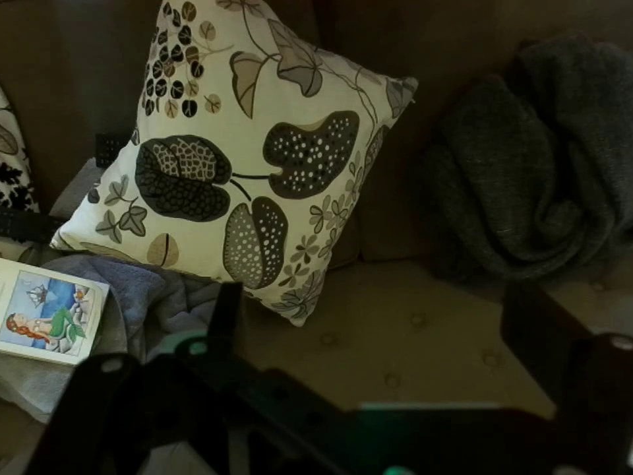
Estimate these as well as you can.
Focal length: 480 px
Find the distance between point 22,81 and the white book located at 24,306.
~0.357 m
Find the distance between point 109,95 and point 86,43.
~0.083 m
Find the distance between point 131,115 and point 31,315.
~0.339 m
Find the distance between point 483,210 and point 233,37.
~0.458 m
I want to know how far the white book located at 24,306 is from the camera.
~0.677 m
What's the camera's distance to point 31,315?
~0.679 m
whats closer to the camera point 233,37 or point 483,210
Point 233,37
At what distance from the camera does point 109,95 appear?
~0.751 m
